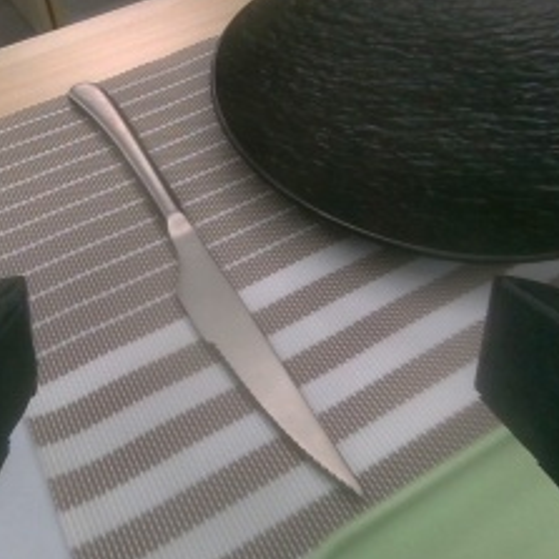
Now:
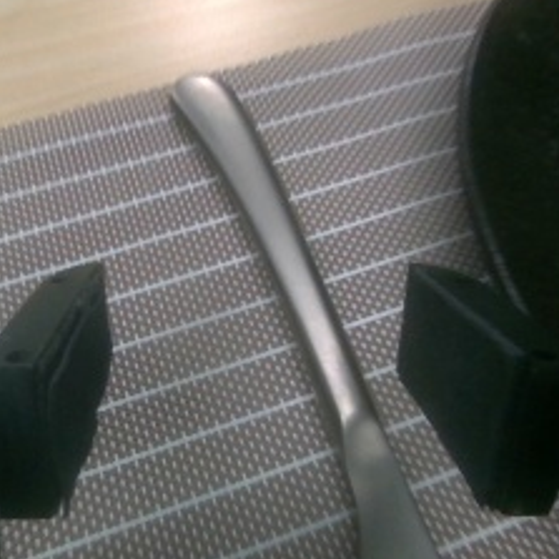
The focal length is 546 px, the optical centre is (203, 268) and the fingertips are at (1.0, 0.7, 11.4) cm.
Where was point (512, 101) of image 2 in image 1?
[241, 64]
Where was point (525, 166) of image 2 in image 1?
[248, 92]
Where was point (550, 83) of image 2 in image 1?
[265, 57]
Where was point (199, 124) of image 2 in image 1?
[85, 106]
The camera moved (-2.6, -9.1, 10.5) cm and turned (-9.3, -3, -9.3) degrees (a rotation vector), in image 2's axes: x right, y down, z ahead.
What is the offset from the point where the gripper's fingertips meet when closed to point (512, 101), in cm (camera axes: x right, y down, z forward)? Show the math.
Same point in image 1: (241, 64)
Lens distortion: small
Without the rotation = (241, 64) rotated by (9.3, 3, 9.3) degrees = (317, -34)
Parallax in x = 317 - 512 = -195 px
Pixels from centre = 317 - 203 = 114 px
Depth = (focal length * move right - pixels from centre * move ahead) / parallax = (546 * (-2.6) - 114 * 10.5) / (-195) = (-1419.6 - 1197) / (-195) = -2616.6 / (-195) = 13.4 cm
Right of the camera = (x - centre x) * depth / focal length = (512 - 203) * 13.4 / 546 = 7.6 cm
Down from the camera = (y - centre y) * depth / focal length = (101 - 268) * 13.4 / 546 = -4.1 cm
From the fingertips = (right, down, depth) - fingertips = (7.6, -4.1, 13.4) - (1.0, 0.7, 11.4) = (6.6, -4.8, 2.0) cm
Between the fingers? no
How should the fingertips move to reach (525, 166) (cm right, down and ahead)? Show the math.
Same point in image 1: (248, 92)
Lens distortion: small
Without the rotation = (248, 92) rotated by (9.3, 3, 9.3) degrees = (319, 0)
Parallax in x = 319 - 525 = -206 px
Pixels from centre = 319 - 203 = 116 px
Depth = (focal length * move right - pixels from centre * move ahead) / parallax = (546 * (-2.6) - 116 * 10.5) / (-206) = (-1419.6 - 1218) / (-206) = -2637.6 / (-206) = 12.8 cm
Right of the camera = (x - centre x) * depth / focal length = (525 - 203) * 12.8 / 546 = 7.5 cm
Down from the camera = (y - centre y) * depth / focal length = (166 - 268) * 12.8 / 546 = -2.4 cm
From the fingertips = (right, down, depth) - fingertips = (7.5, -2.4, 12.8) - (1.0, 0.7, 11.4) = (6.5, -3.1, 1.4) cm
Between the fingers? no
